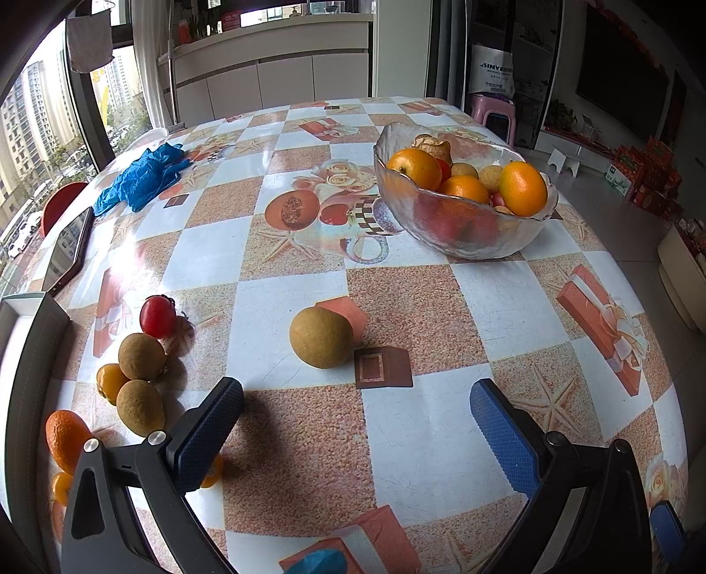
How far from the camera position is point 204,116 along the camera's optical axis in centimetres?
107.3

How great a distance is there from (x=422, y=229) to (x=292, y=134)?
0.262 m

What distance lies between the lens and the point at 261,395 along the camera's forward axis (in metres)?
0.112

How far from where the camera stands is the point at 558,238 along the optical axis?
172 mm

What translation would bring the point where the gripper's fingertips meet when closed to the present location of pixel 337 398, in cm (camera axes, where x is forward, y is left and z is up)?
(-1.9, 0.8, -0.7)

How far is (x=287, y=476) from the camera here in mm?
91

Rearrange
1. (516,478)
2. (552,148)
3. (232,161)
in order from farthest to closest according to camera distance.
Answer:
1. (552,148)
2. (232,161)
3. (516,478)

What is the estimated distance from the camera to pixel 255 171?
23.5cm

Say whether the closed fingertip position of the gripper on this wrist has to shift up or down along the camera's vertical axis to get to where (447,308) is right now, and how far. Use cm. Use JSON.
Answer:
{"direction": "up", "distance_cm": 3.1}

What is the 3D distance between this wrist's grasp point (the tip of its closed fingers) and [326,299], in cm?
4.2

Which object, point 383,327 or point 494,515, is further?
point 383,327

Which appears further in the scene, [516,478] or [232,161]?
[232,161]

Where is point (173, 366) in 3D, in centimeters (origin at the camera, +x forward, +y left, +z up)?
(11.8, 9.6, -3.4)

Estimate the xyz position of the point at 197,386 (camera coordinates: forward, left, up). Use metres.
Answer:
(0.112, 0.078, -0.041)

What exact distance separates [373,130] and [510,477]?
36.6 cm

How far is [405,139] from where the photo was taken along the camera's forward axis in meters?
0.173

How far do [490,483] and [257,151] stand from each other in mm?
356

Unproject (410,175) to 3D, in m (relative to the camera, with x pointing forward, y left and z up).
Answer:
(0.136, -0.030, 0.069)

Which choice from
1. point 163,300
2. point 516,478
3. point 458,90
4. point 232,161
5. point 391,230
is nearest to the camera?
point 516,478

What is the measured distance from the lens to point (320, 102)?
15.77 inches

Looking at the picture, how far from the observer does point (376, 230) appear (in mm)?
176

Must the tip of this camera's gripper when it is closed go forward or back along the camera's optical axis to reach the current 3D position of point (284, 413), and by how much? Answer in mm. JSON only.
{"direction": "back", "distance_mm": 23}

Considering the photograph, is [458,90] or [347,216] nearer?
[347,216]

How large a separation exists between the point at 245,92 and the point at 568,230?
1.554 metres

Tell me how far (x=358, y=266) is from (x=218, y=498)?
14.0 centimetres

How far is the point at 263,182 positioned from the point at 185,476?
23.2 centimetres

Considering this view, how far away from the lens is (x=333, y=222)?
0.181m
